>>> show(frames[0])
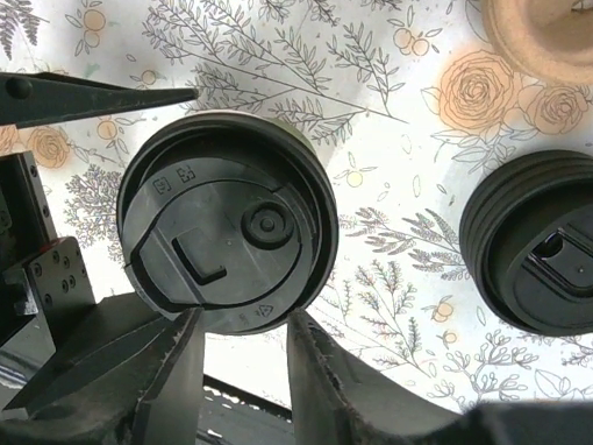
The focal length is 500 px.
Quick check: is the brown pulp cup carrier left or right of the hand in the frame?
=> right
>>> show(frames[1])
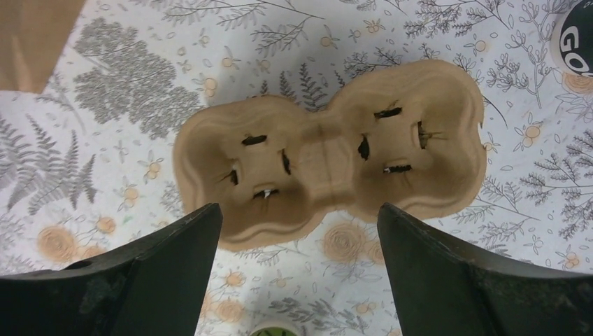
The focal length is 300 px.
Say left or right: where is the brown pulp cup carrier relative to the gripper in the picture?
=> right
